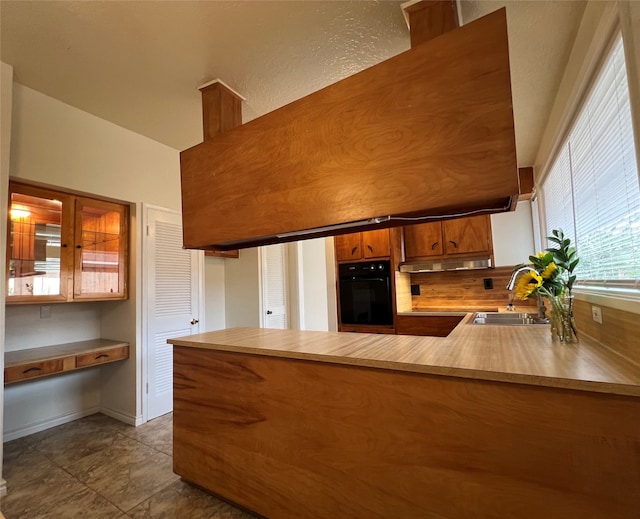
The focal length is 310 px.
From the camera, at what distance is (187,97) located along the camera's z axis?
2.33 metres

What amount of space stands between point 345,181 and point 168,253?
2.32m

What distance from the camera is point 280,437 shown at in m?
1.52

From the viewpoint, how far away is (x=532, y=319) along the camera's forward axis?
8.00 feet

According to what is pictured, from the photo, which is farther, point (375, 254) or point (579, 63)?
point (375, 254)

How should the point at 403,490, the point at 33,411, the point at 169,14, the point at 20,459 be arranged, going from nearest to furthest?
1. the point at 403,490
2. the point at 169,14
3. the point at 20,459
4. the point at 33,411

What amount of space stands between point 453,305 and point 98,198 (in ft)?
12.6

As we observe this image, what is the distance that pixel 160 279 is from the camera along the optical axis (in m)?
3.02

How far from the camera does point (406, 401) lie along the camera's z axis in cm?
120

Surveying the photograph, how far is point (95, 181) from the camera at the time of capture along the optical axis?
8.63 ft

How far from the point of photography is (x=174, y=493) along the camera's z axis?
6.00 feet

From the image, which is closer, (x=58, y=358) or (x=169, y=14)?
(x=169, y=14)

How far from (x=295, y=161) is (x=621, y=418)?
1620 mm

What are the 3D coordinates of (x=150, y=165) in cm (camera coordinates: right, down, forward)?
(-167, -92, 303)

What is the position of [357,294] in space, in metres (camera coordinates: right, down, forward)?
(0.45, 0.42, 3.72)

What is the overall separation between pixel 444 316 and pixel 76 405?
12.3ft

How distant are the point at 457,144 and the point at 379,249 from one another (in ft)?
7.76

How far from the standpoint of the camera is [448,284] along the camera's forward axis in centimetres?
372

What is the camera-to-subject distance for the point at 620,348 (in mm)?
1151

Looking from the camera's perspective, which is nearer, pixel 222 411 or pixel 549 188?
pixel 222 411

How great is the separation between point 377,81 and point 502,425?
4.85 feet

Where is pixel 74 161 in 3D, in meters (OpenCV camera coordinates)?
(-2.00, -0.80, 2.51)

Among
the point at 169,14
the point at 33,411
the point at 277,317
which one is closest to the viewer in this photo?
the point at 169,14
